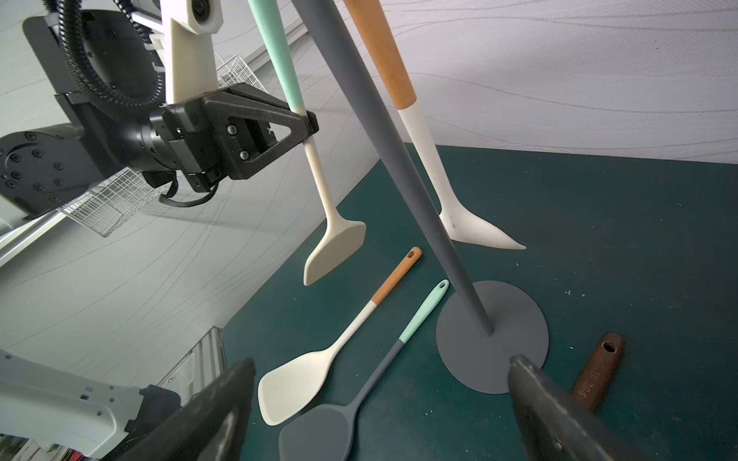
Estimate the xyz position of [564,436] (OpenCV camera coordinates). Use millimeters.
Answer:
(49, 52, 68)

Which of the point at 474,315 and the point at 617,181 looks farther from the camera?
the point at 617,181

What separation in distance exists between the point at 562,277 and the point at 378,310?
28.2cm

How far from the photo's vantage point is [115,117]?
0.22m

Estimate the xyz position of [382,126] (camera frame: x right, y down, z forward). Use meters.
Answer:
(0.003, -0.060, 0.169)

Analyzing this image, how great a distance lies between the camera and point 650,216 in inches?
13.52

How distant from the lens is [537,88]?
1.532 ft

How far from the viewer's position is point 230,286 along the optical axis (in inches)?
27.93

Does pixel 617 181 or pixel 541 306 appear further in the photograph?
pixel 617 181

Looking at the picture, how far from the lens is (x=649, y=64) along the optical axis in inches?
13.51

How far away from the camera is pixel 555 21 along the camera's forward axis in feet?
1.27

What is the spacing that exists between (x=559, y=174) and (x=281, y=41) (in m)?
0.48

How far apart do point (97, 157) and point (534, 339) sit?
47.8cm

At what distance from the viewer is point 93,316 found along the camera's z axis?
22.29 inches

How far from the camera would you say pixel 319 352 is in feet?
1.51

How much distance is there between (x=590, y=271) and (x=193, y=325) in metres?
0.86

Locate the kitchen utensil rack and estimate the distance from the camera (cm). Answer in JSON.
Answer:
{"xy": [379, 139], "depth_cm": 17.3}

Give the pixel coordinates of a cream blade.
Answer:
[334,256]
